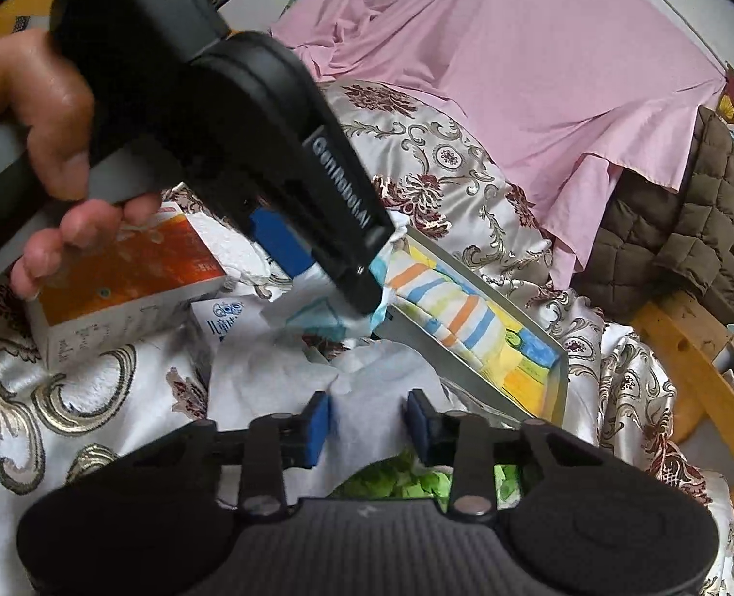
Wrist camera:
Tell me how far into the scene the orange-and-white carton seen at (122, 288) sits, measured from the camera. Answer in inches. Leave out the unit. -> 6.1
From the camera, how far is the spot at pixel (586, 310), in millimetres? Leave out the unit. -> 570
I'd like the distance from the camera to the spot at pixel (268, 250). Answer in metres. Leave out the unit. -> 0.195
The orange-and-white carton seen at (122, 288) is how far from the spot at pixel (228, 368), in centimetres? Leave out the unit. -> 7.3
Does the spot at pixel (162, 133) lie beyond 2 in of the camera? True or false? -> True.
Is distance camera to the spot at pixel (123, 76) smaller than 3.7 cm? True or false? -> False.
